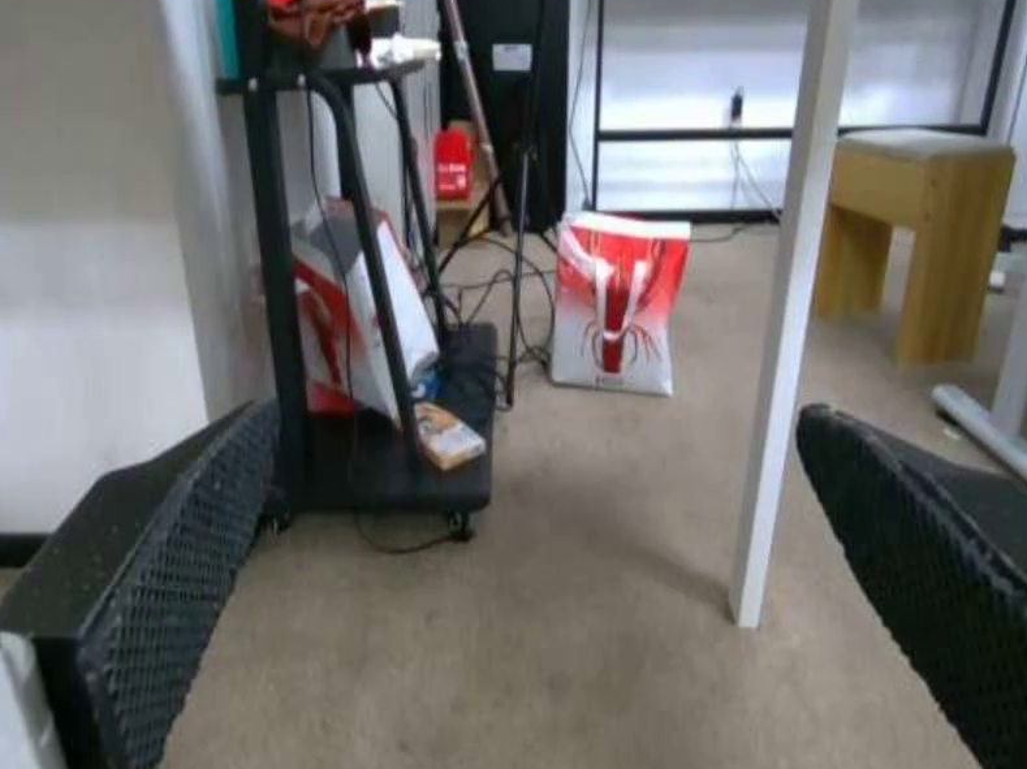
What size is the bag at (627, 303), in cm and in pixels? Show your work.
Real size ≈ 26.1 cm
Opposite edges: (558, 295), (671, 308)
Size in pixels = √((671 − 558)² + (308 − 295)²) = 114 px
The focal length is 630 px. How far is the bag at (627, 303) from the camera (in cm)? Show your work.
Depth = focal length × real size ÷ size in pixels = 630 × 26.1 ÷ 114 = 144.2 cm
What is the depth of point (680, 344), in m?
1.778
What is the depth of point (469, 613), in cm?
95.0
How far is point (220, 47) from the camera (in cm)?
96.2
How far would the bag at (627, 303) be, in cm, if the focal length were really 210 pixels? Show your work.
Depth = focal length × real size ÷ size in pixels = 210 × 26.1 ÷ 114 = 48.1 cm
